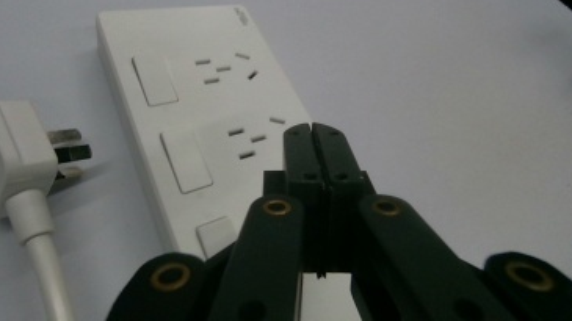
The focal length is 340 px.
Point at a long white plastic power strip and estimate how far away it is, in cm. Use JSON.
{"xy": [210, 104], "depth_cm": 16.4}
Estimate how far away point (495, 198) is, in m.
0.230
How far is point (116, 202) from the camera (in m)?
0.150
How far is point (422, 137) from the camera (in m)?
0.238
